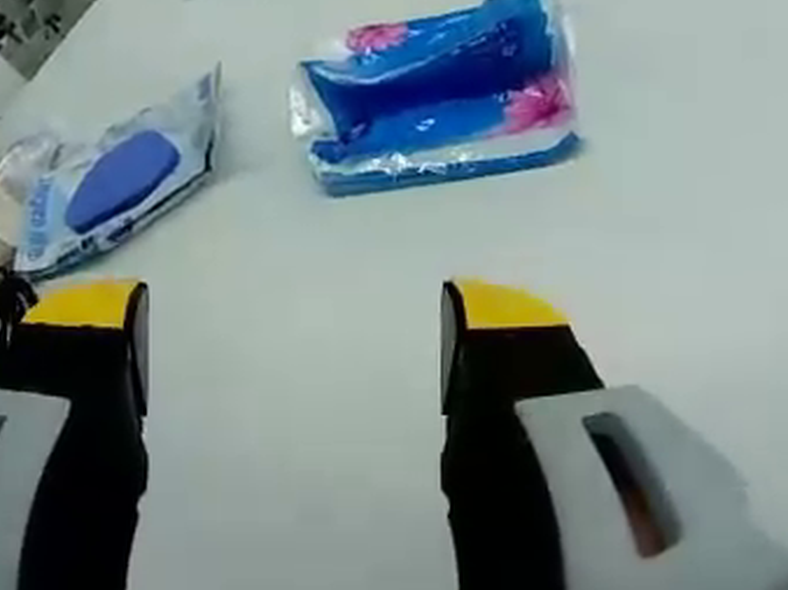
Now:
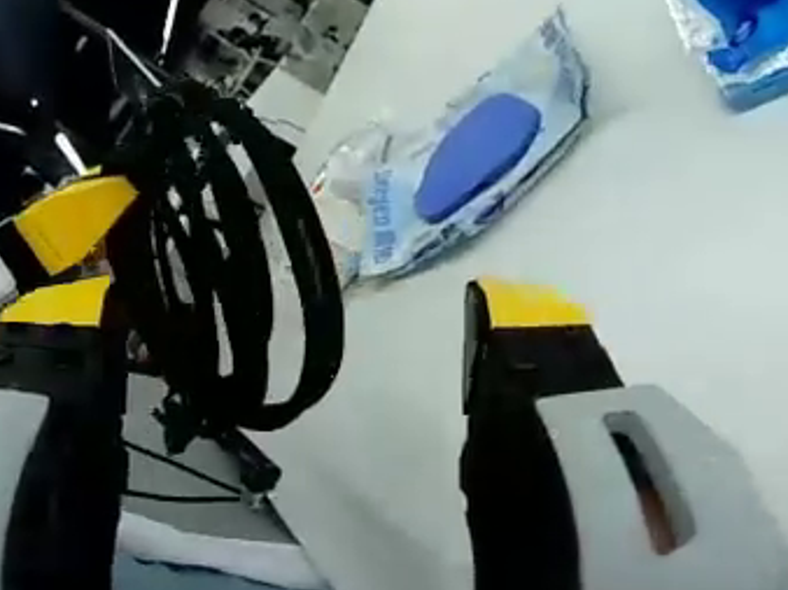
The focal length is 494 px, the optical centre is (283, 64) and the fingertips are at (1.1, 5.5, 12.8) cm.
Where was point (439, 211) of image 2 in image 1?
[83, 223]
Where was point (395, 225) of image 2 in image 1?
[47, 228]
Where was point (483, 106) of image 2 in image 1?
[136, 138]
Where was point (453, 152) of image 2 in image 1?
[104, 174]
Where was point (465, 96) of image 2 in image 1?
[125, 125]
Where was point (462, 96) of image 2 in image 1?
[123, 124]
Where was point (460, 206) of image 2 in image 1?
[99, 222]
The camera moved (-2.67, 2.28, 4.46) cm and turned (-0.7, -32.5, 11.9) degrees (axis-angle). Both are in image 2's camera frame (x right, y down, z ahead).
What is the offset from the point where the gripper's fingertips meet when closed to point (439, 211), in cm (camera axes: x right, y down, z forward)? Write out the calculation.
Same point in image 1: (83, 223)
Lens distortion: too large to triangulate
Depth by eye ≈ 30.0 cm
Right of the camera ≈ 10.1 cm
Down from the camera ≈ 9.6 cm
From the fingertips = (right, down, depth) - fingertips = (10.1, 9.6, 30.0) - (1.1, 5.5, 12.8) = (9.0, 4.1, 17.2) cm
Between the fingers? no
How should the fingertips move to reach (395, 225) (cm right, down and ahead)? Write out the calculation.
Same point in image 1: (47, 228)
Lens distortion: too large to triangulate
Depth by eye ≈ 34.2 cm
Right of the camera ≈ 8.2 cm
Down from the camera ≈ 11.8 cm
From the fingertips = (right, down, depth) - fingertips = (8.2, 11.8, 34.2) - (1.1, 5.5, 12.8) = (7.1, 6.3, 21.4) cm
Between the fingers? no
